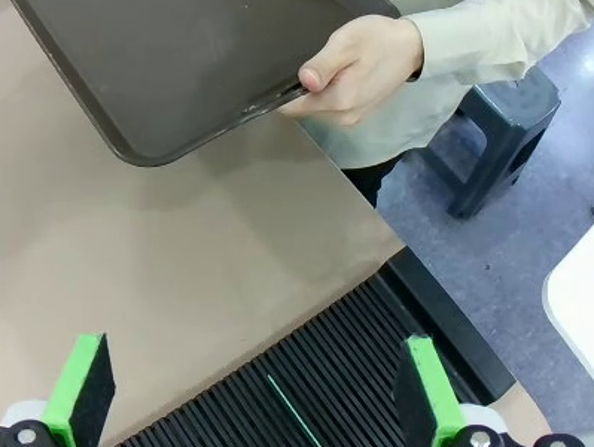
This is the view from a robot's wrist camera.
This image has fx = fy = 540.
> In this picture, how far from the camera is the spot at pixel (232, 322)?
528 mm
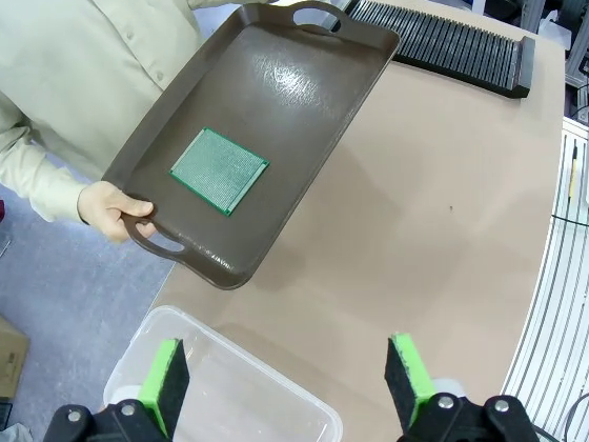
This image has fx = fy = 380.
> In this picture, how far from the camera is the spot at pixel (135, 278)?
1623 mm
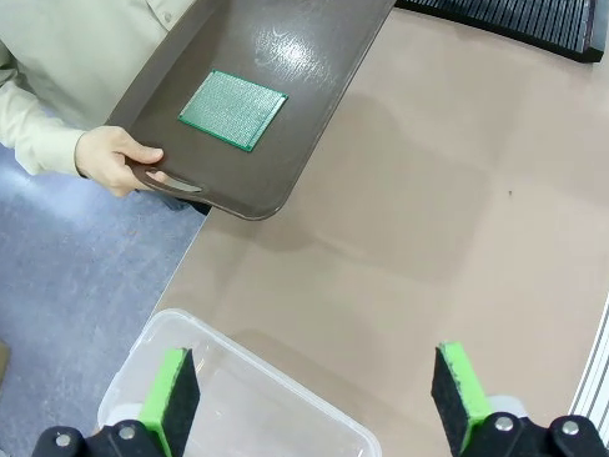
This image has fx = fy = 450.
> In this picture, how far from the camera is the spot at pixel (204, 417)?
579 mm
